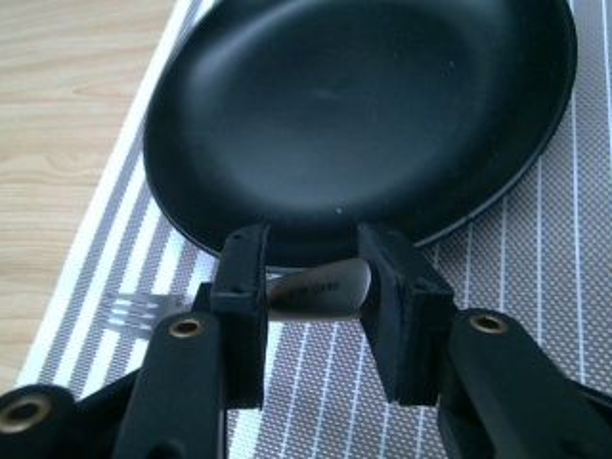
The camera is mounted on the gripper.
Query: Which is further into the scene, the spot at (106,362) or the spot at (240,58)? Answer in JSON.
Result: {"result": "spot at (240,58)"}
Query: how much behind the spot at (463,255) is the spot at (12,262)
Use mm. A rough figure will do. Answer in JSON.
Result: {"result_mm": 83}
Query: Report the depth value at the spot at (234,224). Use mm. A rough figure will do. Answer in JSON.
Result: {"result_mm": 201}
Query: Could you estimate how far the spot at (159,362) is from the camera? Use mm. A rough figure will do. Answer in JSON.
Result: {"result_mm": 62}
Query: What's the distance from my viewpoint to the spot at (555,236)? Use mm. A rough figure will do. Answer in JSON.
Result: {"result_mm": 171}
